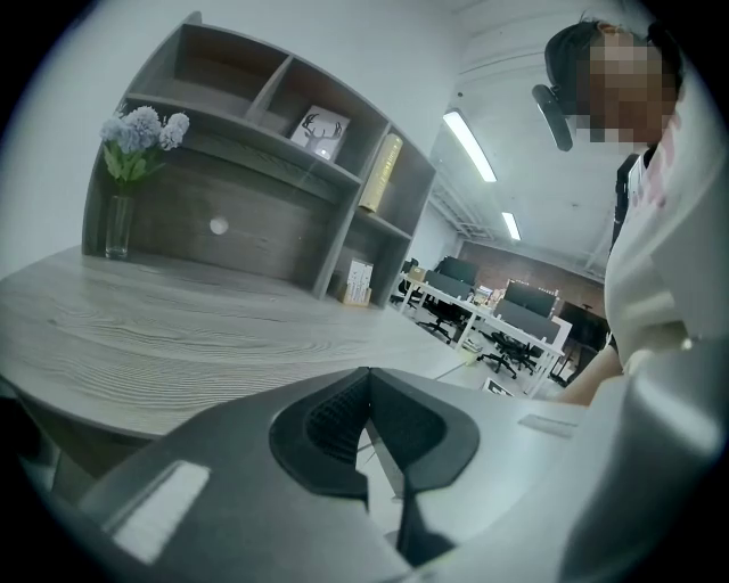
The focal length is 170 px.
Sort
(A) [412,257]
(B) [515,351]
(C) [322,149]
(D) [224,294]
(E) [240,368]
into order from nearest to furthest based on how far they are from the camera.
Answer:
1. (E) [240,368]
2. (D) [224,294]
3. (C) [322,149]
4. (B) [515,351]
5. (A) [412,257]

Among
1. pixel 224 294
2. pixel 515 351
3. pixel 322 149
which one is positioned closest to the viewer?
pixel 224 294

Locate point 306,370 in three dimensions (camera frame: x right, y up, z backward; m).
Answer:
(-0.079, -0.111, -0.204)

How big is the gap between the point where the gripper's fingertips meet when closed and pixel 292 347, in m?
0.179

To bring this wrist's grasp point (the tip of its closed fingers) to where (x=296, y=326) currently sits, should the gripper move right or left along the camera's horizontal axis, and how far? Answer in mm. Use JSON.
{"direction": "left", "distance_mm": 138}

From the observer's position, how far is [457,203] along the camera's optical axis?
3.408 meters

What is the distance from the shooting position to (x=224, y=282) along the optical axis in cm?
32.7

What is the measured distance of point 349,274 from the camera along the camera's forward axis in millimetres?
525

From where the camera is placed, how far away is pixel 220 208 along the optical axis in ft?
1.143

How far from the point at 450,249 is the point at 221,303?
18.260ft

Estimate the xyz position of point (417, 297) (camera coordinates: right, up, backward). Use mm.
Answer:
(1142, -276, -3821)

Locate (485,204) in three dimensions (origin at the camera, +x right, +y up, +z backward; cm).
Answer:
(244.2, 168.2, -294.3)

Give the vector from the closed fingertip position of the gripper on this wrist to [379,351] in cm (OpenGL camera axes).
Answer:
(1.7, -7.6, -21.4)

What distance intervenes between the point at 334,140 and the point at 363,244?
14.14 inches

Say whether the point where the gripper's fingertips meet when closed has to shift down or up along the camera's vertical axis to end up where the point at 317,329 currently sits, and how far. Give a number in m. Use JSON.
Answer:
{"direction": "down", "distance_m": 0.031}

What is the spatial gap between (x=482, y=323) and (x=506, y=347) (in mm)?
576

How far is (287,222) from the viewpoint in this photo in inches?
18.22

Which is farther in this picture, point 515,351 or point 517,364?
point 517,364

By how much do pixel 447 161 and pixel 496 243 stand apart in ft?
9.660

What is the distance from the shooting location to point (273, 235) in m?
0.455

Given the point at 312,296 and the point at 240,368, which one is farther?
the point at 312,296

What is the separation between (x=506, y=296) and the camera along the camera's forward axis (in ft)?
6.019

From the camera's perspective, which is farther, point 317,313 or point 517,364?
point 517,364

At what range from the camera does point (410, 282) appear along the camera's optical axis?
126.28 inches

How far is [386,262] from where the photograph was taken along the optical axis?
65.3cm

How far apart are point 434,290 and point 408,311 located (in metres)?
1.171

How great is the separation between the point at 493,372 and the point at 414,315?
5.978 feet
